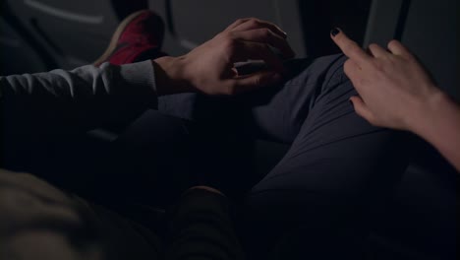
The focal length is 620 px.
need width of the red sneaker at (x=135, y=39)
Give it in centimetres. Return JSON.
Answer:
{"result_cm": 8.7}
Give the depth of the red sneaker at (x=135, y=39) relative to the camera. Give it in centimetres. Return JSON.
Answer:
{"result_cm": 112.4}
